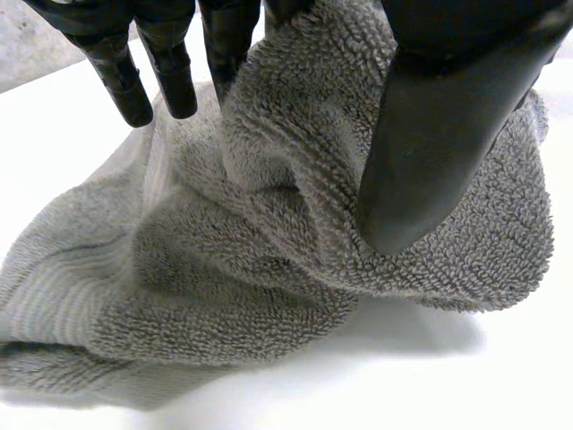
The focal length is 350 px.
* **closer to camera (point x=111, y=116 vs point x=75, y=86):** point x=111, y=116
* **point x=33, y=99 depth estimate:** 0.522m
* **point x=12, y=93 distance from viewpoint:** 0.559m
